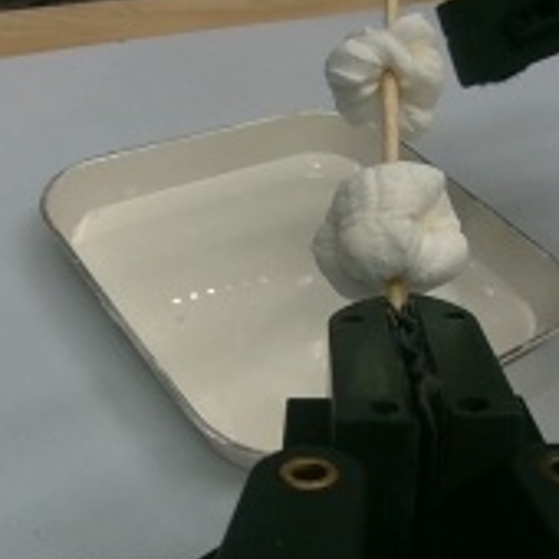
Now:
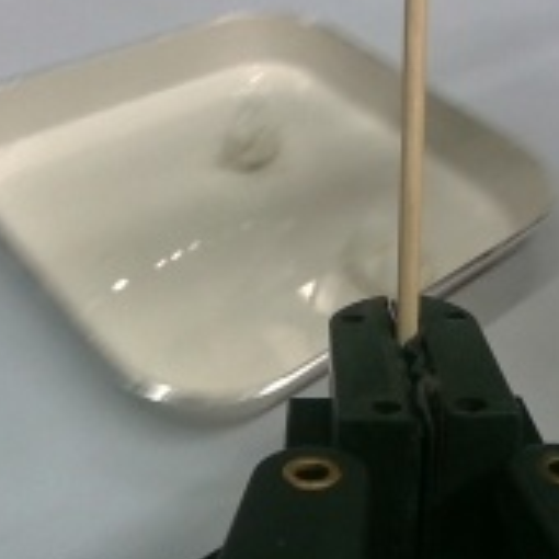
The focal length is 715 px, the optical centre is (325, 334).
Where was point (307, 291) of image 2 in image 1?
hidden
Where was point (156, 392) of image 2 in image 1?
[232, 444]
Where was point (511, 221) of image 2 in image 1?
[539, 321]
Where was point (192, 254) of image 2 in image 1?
[258, 323]
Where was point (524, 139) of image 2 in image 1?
[551, 246]
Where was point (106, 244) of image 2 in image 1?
[184, 307]
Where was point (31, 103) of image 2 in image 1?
[125, 175]
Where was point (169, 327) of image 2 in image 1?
[237, 386]
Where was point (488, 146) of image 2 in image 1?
[521, 252]
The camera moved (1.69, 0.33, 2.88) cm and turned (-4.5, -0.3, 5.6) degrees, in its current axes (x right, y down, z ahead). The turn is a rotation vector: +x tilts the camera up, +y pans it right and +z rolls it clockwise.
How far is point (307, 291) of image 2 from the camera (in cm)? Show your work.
Same point in image 1: hidden, so can't triangulate
Depth by eye ≈ 20.5 cm
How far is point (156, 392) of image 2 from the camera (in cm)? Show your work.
Same point in image 1: (232, 444)
Lens distortion: small
Without the rotation = (232, 444) rotated by (4.5, 0.3, -5.6) degrees = (245, 395)
Shift in x = 245 - 156 = 89 px
Pixels from centre = 245 - 325 = -80 px
Depth = (focal length × move right - pixels from centre × move ahead) / shift = (715 × 1.69 - (-80) × 2.88) / 89 = (1208.35 - (-230.4)) / 89 = 1438.75 / 89 = 16.2 cm
